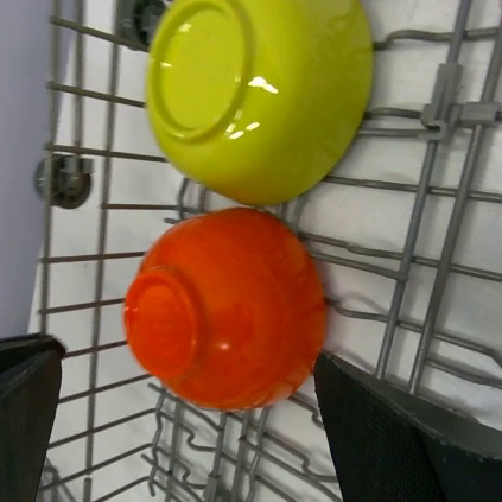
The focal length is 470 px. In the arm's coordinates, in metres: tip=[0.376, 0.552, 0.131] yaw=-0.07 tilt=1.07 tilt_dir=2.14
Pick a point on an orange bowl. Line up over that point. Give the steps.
Orange bowl: pixel (224, 309)
Spot straight below the gripper: (330, 319)
Gap right in the picture ~ -0.024 m
Gap up in the picture ~ 0.006 m
Picture right, in the arm's axes = (cos(yaw), sin(yaw)) = (cos(-0.07), sin(-0.07)) = (0.998, -0.070)
Picture up, in the arm's axes = (-sin(yaw), cos(yaw)) = (0.070, 0.998)
Move = gap right * picture right + gap up * picture up = -0.024 * (0.998, -0.070) + 0.006 * (0.070, 0.998) = (-0.024, 0.008) m
New position = tip + move = (0.376, 0.552) + (-0.024, 0.008) = (0.352, 0.560) m
Distance to move = sqrt((-0.024)**2 + 0.008**2) = 0.025 m
Lined up to begin with (within 0.02 m)? 0.025 >= 0.02, so no
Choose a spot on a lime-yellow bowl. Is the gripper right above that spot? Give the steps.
Lime-yellow bowl: pixel (259, 83)
Spot straight below the gripper: (330, 319)
Gap right in the picture ~ -0.006 m
Gap up in the picture ~ 0.093 m
Picture right, in the arm's axes = (cos(yaw), sin(yaw)) = (cos(-0.07), sin(-0.07)) = (0.998, -0.070)
Picture up, in the arm's axes = (-sin(yaw), cos(yaw)) = (0.070, 0.998)
Move = gap right * picture right + gap up * picture up = -0.006 * (0.998, -0.070) + 0.093 * (0.070, 0.998) = (0.001, 0.093) m
New position = tip + move = (0.376, 0.552) + (0.001, 0.093) = (0.377, 0.645) m
Distance to move = sqrt(0.001**2 + 0.093**2) = 0.093 m
Lined up (within 0.02 m)? 0.093 >= 0.02, so no
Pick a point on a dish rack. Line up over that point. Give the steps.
Dish rack: pixel (164, 480)
Spot straight below the gripper: (330, 319)
Gap right in the picture ~ -0.140 m
Gap up in the picture ~ -0.136 m
Picture right, in the arm's axes = (cos(yaw), sin(yaw)) = (cos(-0.07), sin(-0.07)) = (0.998, -0.070)
Picture up, in the arm's axes = (-sin(yaw), cos(yaw)) = (0.070, 0.998)
Move = gap right * picture right + gap up * picture up = -0.140 * (0.998, -0.070) + (-0.136) * (0.070, 0.998) = (-0.149, -0.126) m
New position = tip + move = (0.376, 0.552) + (-0.149, -0.126) = (0.227, 0.426) m
Distance to move = sqrt((-0.149)**2 + (-0.126)**2) = 0.195 m
Lined up to begin with (within 0.02 m)? 0.195 >= 0.02, so no
